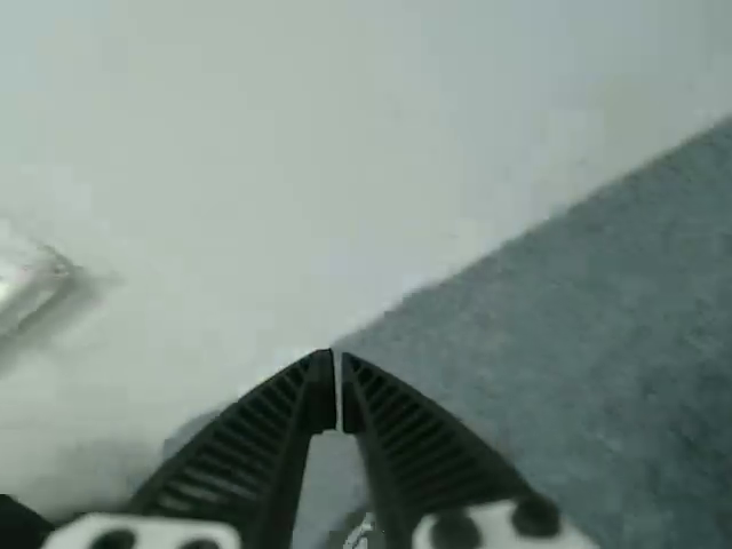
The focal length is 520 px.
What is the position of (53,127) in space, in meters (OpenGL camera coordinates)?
(-0.258, 0.123, -0.431)

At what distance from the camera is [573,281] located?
461 millimetres

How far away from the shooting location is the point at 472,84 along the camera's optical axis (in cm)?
44.3

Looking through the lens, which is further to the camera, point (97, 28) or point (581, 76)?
point (581, 76)

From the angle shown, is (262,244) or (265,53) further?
(262,244)

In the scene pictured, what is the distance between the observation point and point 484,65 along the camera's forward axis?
0.435 metres

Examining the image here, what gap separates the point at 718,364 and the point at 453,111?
279 millimetres

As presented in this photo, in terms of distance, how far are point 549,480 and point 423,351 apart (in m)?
0.189

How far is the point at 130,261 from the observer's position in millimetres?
484

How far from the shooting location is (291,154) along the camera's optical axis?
0.458 meters

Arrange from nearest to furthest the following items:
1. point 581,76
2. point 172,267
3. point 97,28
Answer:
1. point 97,28
2. point 581,76
3. point 172,267

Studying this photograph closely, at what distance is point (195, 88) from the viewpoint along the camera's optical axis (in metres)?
0.424

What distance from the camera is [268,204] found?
1.566ft

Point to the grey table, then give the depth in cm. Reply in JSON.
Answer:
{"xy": [595, 332], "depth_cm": 40.9}

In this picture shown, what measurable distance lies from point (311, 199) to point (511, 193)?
0.194 metres

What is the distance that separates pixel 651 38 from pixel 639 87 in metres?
0.040

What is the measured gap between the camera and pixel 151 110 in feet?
1.408

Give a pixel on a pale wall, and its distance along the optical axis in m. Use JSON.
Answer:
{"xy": [287, 137], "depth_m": 0.450}

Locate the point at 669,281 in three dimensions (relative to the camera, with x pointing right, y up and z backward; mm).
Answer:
(237, -5, -401)
